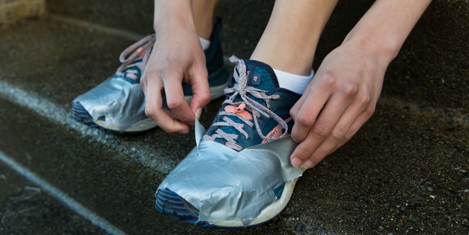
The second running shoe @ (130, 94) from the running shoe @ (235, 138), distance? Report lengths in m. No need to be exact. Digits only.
0.22
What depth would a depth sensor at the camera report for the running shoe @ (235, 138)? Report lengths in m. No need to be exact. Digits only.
0.46
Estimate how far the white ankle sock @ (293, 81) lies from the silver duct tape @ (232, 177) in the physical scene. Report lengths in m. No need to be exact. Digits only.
0.16
